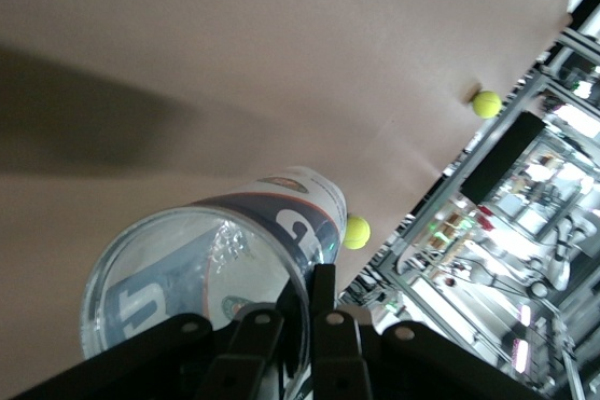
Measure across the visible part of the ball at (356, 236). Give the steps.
Physical size ≈ 6.9 cm
Edge pixels: (354, 249), (360, 218)
Apparent size = √((360 - 354)² + (249 - 218)²) = 32 px
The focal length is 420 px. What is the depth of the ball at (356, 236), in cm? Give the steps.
Depth = focal length · physical size / apparent size = 420 · 6.9 / 32 = 90.6 cm
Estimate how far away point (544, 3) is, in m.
0.945
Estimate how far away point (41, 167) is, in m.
0.265
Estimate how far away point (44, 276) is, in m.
0.333
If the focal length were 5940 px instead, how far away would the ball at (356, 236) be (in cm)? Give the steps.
Depth = focal length · physical size / apparent size = 5940 · 6.9 / 32 = 1280.8 cm
